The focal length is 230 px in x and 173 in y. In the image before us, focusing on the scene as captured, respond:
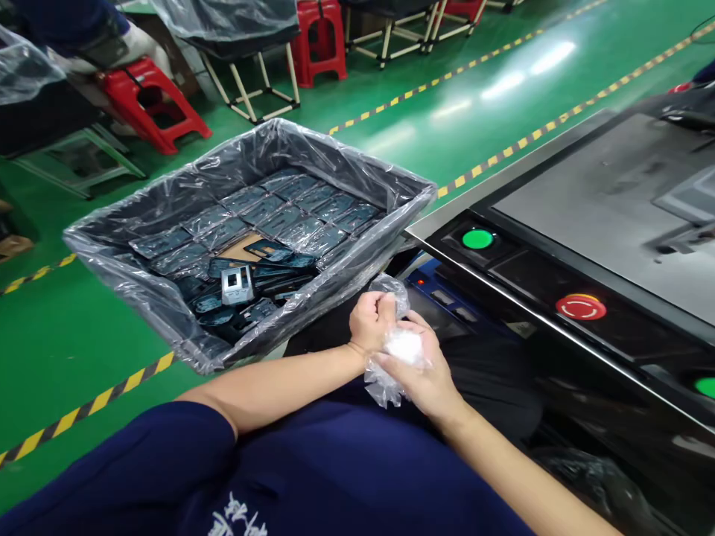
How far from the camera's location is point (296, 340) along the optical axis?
0.453m

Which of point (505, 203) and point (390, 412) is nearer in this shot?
point (390, 412)

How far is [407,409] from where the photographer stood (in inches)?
10.86

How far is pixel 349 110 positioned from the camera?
1.767 metres

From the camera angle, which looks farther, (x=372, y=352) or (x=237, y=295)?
(x=237, y=295)

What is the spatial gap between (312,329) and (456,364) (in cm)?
25.9

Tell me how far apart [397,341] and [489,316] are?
2.025 feet

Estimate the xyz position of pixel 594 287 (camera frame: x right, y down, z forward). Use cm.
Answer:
(27.9, 3.1, 32.6)

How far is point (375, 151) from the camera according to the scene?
2267 millimetres

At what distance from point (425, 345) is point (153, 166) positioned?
2084mm

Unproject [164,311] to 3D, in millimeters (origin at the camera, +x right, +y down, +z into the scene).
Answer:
(-344, 104, 371)

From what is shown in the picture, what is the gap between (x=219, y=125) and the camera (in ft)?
4.863

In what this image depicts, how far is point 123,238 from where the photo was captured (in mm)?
487

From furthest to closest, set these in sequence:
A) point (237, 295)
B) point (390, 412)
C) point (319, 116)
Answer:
point (319, 116)
point (237, 295)
point (390, 412)

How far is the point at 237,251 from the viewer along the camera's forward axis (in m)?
0.616

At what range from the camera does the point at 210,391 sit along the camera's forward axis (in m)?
0.224

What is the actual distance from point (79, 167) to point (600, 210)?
2.410 meters

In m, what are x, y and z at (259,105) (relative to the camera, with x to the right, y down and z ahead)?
(-0.672, -1.478, 1.503)

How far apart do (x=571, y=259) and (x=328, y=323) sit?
37.8 cm

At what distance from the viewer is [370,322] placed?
1.020 ft

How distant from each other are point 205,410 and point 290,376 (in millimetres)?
88

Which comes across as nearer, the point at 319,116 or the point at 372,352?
the point at 372,352

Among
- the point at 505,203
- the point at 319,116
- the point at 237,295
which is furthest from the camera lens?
the point at 319,116
